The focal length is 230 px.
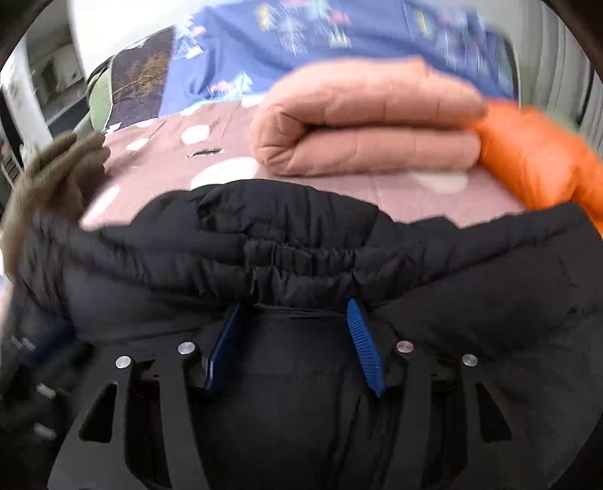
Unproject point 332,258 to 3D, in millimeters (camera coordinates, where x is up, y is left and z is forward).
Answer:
(-6, -17, 110)

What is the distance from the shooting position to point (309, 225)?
0.120 metres

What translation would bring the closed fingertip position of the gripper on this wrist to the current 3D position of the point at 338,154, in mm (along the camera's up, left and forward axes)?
(105, -30, 35)

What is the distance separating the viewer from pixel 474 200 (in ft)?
0.506

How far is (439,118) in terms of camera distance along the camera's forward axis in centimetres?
14.0

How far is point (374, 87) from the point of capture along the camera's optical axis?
13.4 centimetres

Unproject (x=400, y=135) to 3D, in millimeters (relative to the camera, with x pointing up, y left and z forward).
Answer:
(88, -83, 159)

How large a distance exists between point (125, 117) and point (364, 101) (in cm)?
120.5

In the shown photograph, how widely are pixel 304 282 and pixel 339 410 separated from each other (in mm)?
58

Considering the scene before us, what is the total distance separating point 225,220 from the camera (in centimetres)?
12.0

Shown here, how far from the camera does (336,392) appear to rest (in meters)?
0.070

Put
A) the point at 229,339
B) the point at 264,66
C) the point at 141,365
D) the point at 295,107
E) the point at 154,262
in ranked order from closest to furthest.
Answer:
the point at 141,365 → the point at 229,339 → the point at 154,262 → the point at 295,107 → the point at 264,66

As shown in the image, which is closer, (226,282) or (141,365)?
(141,365)

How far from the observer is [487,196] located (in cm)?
15.7

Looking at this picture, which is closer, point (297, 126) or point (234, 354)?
point (234, 354)

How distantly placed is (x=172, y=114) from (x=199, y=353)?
0.734 m

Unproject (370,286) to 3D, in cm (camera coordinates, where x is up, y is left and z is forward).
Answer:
(-2.0, -3.4, 10.4)

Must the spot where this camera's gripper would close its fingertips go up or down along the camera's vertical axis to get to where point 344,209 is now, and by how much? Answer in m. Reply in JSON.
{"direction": "up", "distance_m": 0.056}

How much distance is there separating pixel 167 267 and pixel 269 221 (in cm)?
5.8

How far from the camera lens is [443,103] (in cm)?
13.0

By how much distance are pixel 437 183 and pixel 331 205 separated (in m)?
0.117

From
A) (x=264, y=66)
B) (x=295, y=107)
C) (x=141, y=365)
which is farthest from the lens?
(x=264, y=66)

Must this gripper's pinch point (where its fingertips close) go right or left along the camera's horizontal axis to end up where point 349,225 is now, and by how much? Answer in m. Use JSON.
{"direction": "right", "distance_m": 0.026}

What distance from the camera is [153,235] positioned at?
0.357 feet

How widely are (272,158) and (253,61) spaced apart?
0.800 metres

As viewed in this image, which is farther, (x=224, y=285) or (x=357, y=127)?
(x=357, y=127)

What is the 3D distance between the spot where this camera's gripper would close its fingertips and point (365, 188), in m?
0.104
